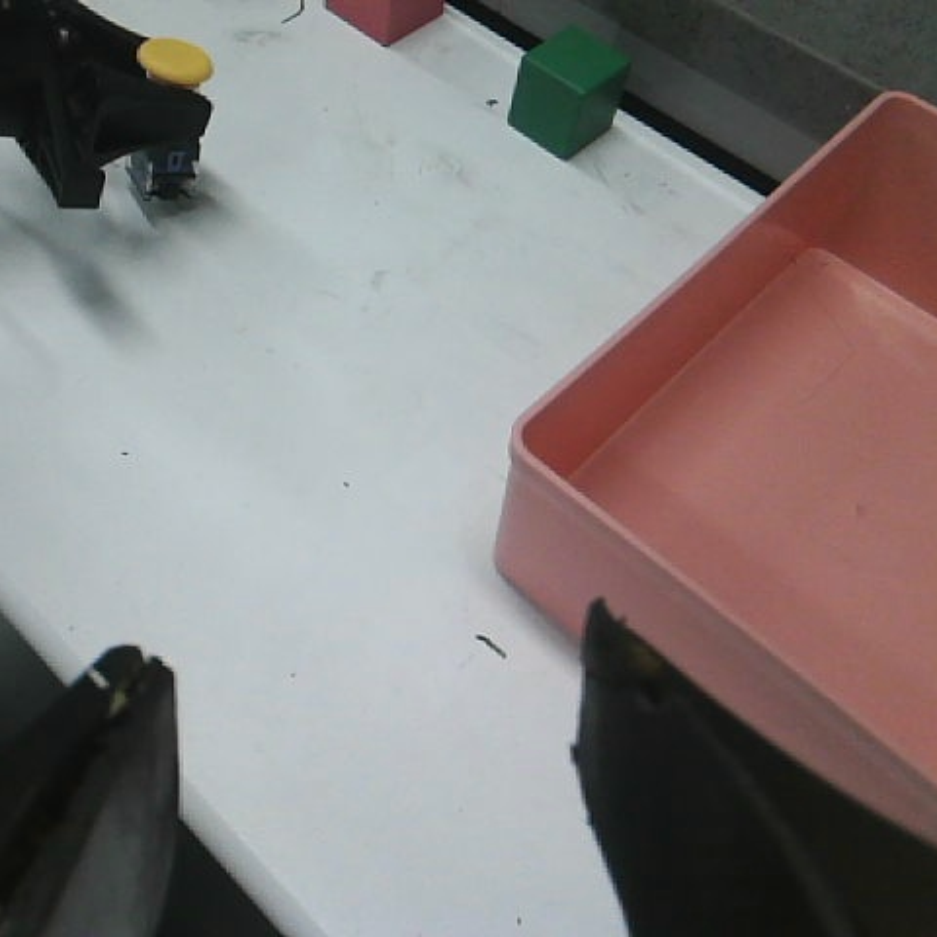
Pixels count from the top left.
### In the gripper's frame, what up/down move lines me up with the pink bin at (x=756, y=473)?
4.2 in down

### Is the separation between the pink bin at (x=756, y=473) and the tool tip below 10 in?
nope

